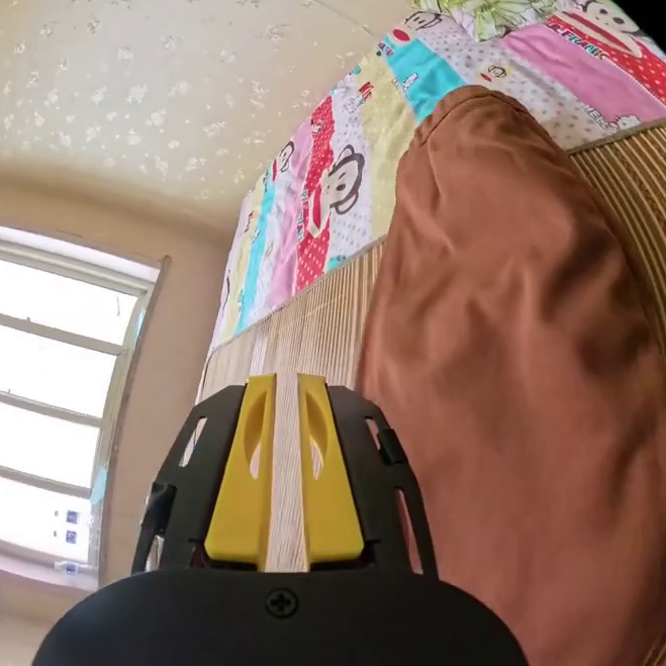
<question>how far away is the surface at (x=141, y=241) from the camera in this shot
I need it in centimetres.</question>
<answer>about 127.5 centimetres</answer>
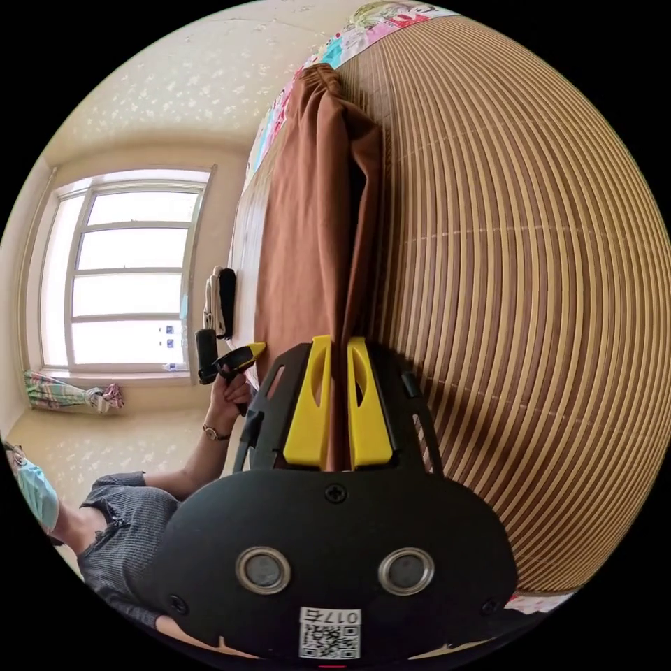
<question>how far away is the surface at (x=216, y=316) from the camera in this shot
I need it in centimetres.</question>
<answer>about 77.6 centimetres</answer>
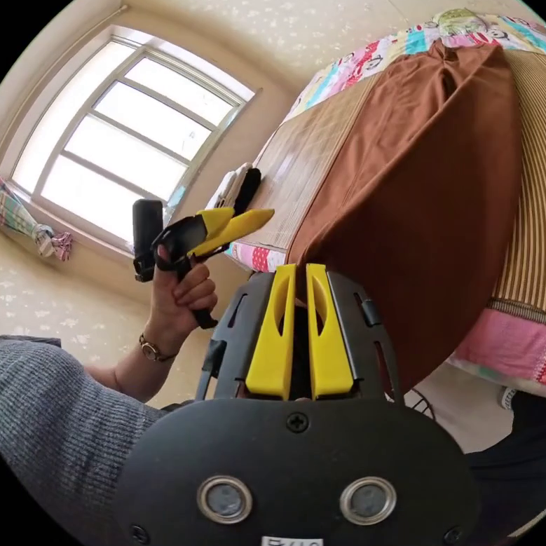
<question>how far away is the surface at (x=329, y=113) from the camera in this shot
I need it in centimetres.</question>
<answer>about 59.0 centimetres</answer>
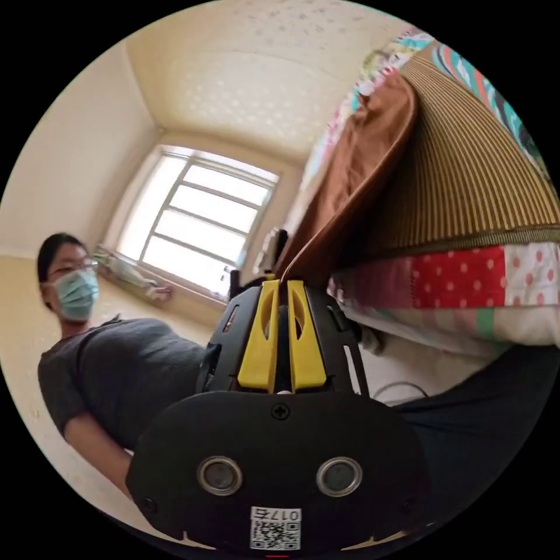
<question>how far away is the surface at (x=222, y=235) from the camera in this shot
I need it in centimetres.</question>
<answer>about 197.9 centimetres</answer>
